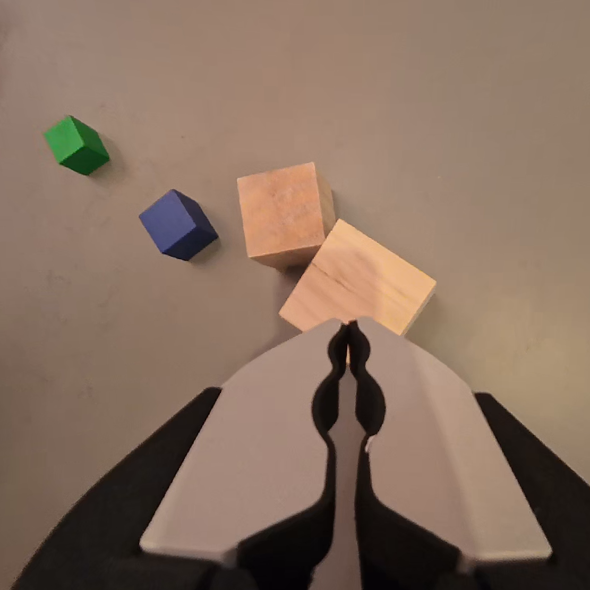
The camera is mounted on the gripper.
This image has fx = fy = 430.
- Tell me the distance from the viewpoint to the spot at (378,336). [mm]
- around 113 millimetres
- What's the z-distance of the spot at (439,422) from the camera? [mm]
- around 81 millimetres
- Is the spot at (556,202) less than 100 millimetres away from where the picture was taken?
- no
- Estimate the distance that separates the spot at (329,250) and the spot at (421,104). [mm]
- around 105 millimetres
- Straight-line distance, the spot at (378,336) to the spot at (347,439)? [mm]
- around 137 millimetres
- Which one is deeper in the image, the spot at (329,250) or the spot at (347,439)?
- the spot at (347,439)
